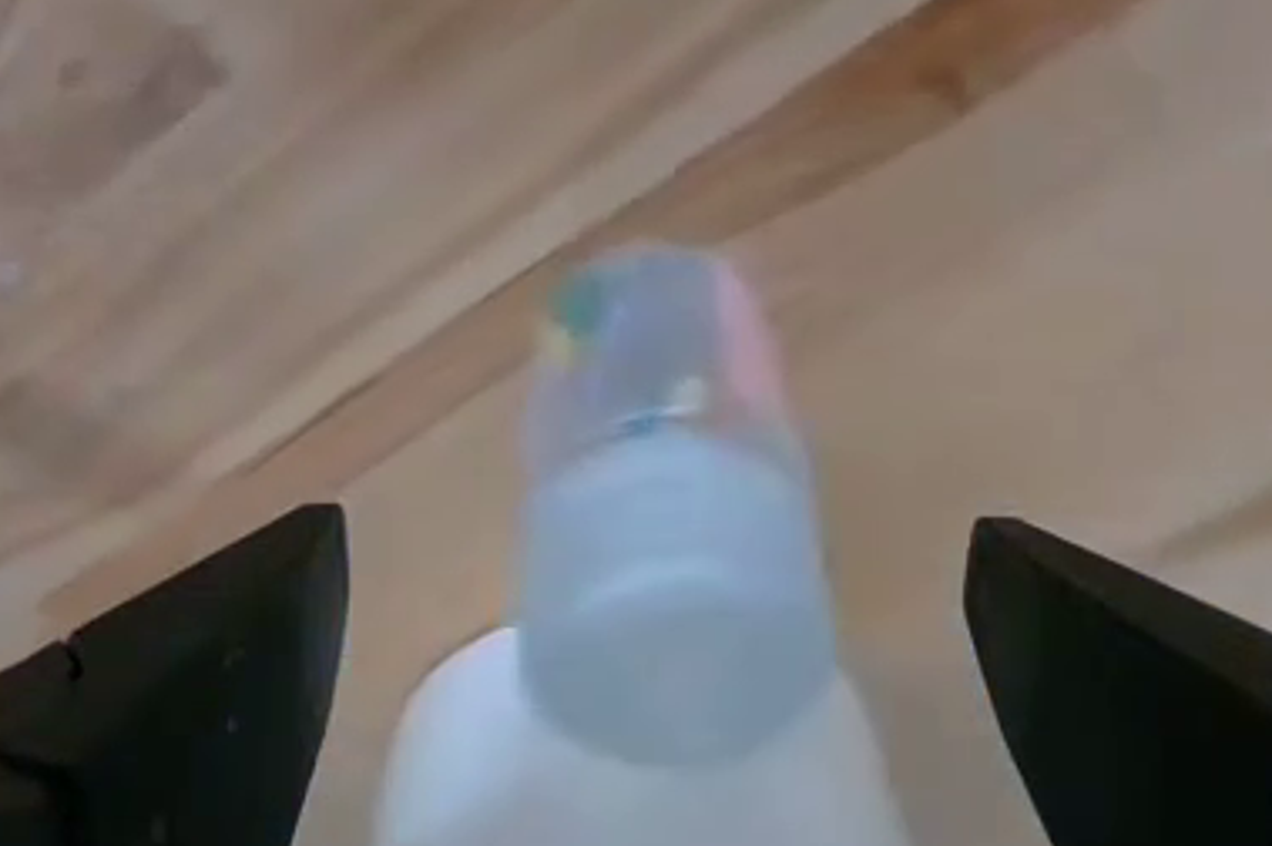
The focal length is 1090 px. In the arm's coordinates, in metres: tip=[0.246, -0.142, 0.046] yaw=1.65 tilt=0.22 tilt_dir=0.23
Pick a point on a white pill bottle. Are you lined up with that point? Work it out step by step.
White pill bottle: at (649, 743)
Spot straight below the gripper: (675, 571)
Gap right in the image ≈ -0.003 m
Gap up in the image ≈ -0.021 m
Image right, in the arm's axes = (cos(yaw), sin(yaw)) = (cos(1.65), sin(1.65)) = (-0.079, 0.997)
Image up, in the arm's axes = (-sin(yaw), cos(yaw)) = (-0.997, -0.079)
Move = gap right × image right + gap up × image up = -0.003 × (-0.079, 0.997) + (-0.021) × (-0.997, -0.079) = (0.021, -0.001) m
Target = tip + move = (0.246, -0.142) + (0.021, -0.001) = (0.267, -0.143) m
Distance to move = √(0.021² + (-0.001)²) = 0.021 m
Lined up (within 0.02 m)? 0.021 ≥ 0.02, so no
